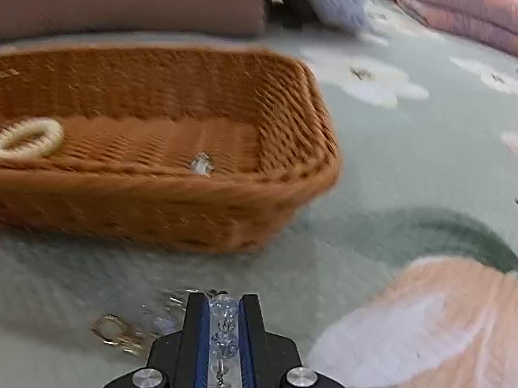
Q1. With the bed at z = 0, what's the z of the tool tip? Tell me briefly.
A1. The tips are 3.7 centimeters up.

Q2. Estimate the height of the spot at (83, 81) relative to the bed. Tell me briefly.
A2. It's 3.8 centimeters up.

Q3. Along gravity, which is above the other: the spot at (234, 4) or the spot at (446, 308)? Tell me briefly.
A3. The spot at (234, 4) is higher.

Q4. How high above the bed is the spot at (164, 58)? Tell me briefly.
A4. It's 5.6 centimeters up.

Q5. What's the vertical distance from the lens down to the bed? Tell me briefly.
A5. The camera is at 14.8 centimeters.

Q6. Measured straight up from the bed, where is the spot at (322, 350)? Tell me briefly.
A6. It's 0.0 centimeters up.

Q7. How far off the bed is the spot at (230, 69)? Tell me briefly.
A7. It's 4.9 centimeters up.

